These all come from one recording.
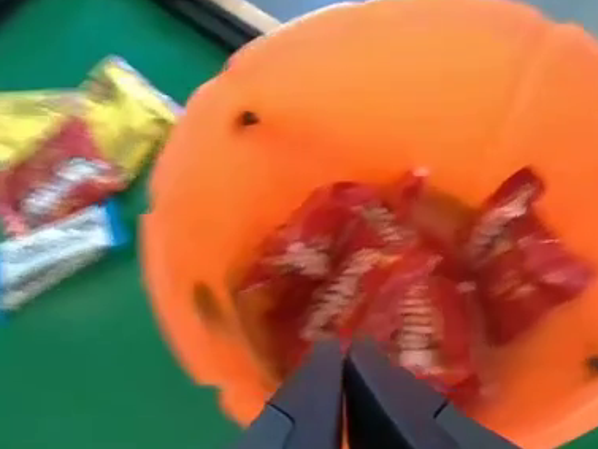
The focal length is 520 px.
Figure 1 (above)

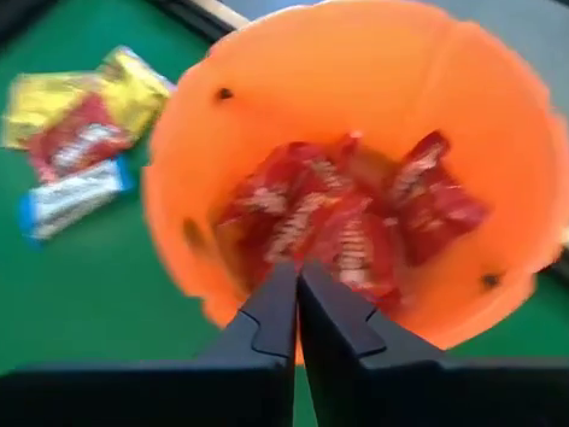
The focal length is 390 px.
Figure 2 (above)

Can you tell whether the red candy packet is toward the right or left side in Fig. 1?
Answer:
Left
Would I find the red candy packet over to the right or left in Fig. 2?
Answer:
Left
